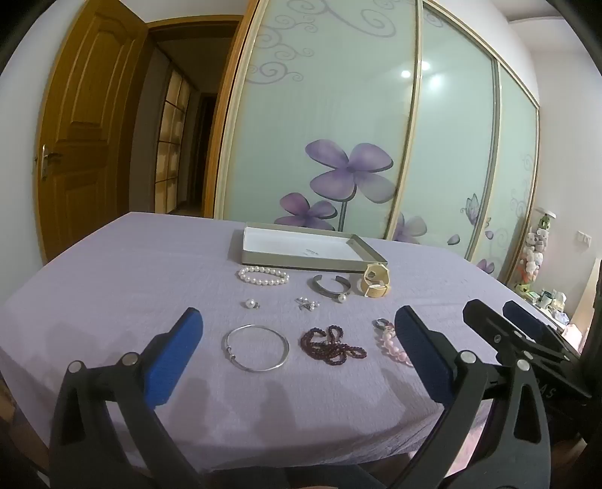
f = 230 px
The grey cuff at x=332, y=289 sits 379 millimetres from the camera.
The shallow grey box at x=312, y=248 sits 535 millimetres from the camera.
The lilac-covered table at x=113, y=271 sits 283 millimetres from the camera.
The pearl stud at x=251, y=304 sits 290 millimetres from the camera.
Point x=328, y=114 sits 865 millimetres from the camera.
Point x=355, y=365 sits 223 millimetres from the camera.
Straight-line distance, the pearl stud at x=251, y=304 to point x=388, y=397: 201 millimetres.
